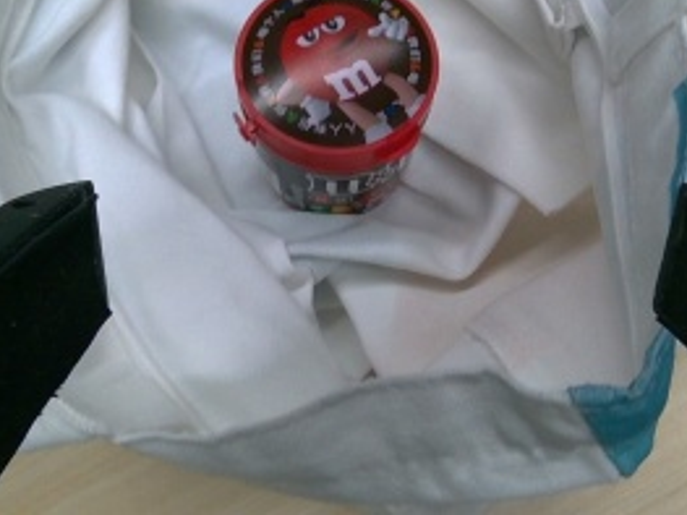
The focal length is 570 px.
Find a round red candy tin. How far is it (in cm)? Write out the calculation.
Pixel: (338, 69)
Endpoints: (239, 94), (432, 94)
Span in the image = 432 − 239 = 193 px
Physical span ≈ 5.9 cm
Depth = focal length × physical span ÷ span in the image = 570 × 5.9 ÷ 193 = 17.4 cm
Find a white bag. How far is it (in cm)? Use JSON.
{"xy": [406, 354], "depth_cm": 20.2}
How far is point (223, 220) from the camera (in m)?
0.189
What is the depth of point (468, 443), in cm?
13.1
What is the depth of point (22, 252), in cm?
7.1
